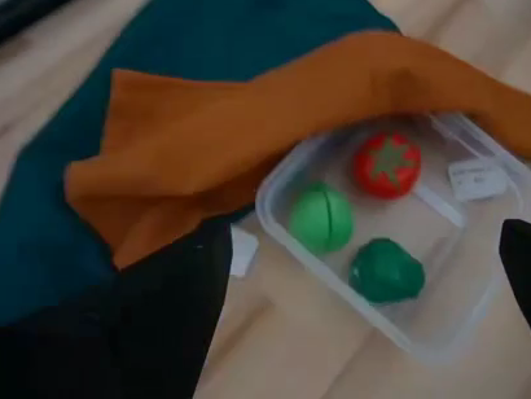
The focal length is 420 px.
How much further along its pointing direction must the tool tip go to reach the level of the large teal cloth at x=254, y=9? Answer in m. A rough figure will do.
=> 0.34 m
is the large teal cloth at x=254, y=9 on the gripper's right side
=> no
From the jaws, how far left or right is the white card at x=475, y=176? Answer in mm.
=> right by 123 mm
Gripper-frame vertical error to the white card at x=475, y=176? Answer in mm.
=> down by 82 mm
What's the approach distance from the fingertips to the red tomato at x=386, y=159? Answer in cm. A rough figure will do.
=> 21 cm
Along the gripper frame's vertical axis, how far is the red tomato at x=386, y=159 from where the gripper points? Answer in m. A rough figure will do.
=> down by 0.05 m
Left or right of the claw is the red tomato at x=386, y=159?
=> right
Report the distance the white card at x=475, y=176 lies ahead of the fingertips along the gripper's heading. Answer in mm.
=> 265 mm
